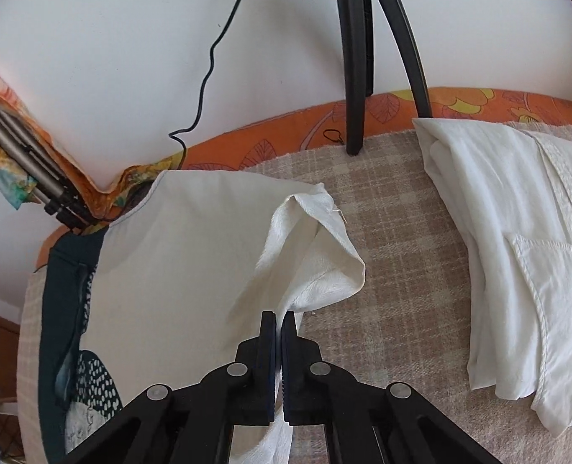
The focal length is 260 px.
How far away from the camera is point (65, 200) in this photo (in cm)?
24.7

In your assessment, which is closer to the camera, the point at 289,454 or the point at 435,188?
the point at 289,454

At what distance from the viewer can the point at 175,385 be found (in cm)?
14.8

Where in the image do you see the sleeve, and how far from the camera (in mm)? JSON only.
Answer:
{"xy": [316, 249], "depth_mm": 128}

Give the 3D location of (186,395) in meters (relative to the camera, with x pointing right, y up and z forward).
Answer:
(-0.030, -0.049, 0.062)

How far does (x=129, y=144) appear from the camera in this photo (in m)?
0.28

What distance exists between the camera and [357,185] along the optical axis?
188 millimetres

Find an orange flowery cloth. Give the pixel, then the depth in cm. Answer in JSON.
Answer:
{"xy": [282, 128], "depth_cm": 26.1}

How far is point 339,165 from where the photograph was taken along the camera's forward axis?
20.3 cm

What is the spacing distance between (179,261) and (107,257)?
4.66 inches

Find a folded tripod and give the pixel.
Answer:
[18, 148]

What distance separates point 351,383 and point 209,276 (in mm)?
143

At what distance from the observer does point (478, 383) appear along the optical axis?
0.09m

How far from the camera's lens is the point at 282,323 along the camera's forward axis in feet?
0.35

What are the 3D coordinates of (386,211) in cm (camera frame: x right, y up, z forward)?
(7.0, 1.5, 17.0)

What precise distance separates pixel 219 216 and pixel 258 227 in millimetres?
41

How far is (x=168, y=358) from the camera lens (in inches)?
6.33

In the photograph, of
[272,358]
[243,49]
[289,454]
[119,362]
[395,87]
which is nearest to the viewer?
[272,358]

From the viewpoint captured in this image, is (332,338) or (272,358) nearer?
(272,358)

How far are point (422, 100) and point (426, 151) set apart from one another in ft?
0.15
